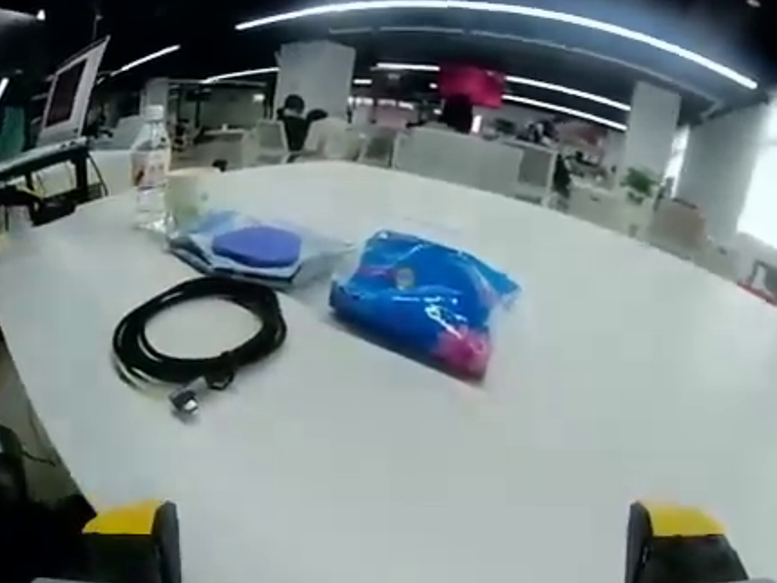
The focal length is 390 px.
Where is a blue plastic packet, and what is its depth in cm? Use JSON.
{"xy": [419, 294], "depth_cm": 27.6}
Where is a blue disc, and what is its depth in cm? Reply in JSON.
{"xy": [254, 245], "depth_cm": 37.5}
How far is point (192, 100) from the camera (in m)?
4.091
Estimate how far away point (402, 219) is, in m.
0.598
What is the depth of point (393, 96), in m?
3.387
